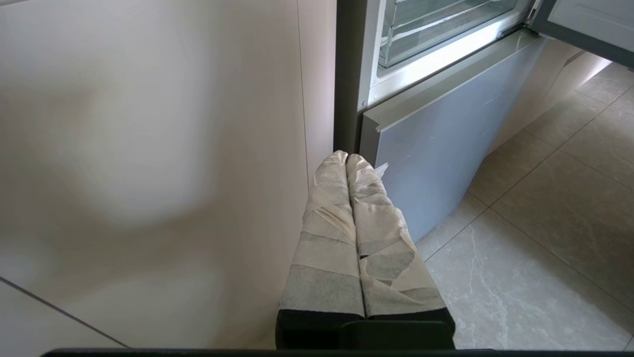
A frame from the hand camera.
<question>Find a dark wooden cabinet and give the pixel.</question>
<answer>Can't see any dark wooden cabinet.</answer>
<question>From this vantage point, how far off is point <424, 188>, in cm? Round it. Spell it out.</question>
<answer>Ninety-one centimetres.</answer>
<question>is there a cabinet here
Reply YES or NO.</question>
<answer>YES.</answer>
